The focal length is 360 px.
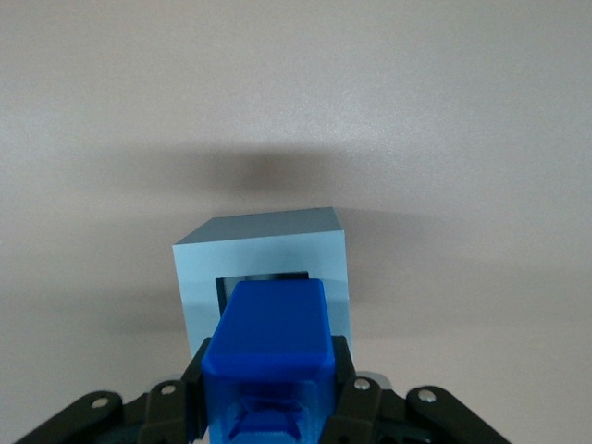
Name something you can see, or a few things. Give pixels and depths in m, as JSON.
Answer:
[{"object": "tabletop", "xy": [462, 139], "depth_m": 0.247}]

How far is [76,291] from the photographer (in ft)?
0.90

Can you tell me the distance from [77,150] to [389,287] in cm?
24.9

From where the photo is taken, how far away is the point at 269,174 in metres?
0.25

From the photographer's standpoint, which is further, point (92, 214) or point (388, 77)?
point (92, 214)

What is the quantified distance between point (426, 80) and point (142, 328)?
10.97 inches

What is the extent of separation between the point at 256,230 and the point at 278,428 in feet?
0.35

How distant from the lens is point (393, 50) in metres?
0.24

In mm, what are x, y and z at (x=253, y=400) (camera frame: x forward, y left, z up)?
(119, 16, -60)

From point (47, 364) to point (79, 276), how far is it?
8.3 centimetres

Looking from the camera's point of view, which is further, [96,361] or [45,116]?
[96,361]

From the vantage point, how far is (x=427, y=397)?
0.318 ft

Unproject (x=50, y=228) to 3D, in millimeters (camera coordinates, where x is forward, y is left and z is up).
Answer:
(265, 188, -4)

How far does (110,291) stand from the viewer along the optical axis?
27.3cm

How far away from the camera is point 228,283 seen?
0.20 meters

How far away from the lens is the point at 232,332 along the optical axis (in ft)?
0.45

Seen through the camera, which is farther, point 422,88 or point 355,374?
point 422,88

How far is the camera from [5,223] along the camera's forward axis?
26.5cm
